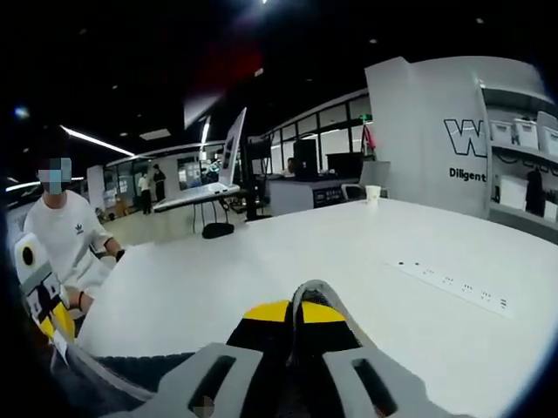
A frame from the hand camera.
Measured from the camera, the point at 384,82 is 1.82 m away.
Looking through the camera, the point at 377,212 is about 0.66 m away.
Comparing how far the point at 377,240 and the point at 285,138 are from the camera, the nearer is the point at 377,240.
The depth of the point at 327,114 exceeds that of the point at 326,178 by 1.40 m.
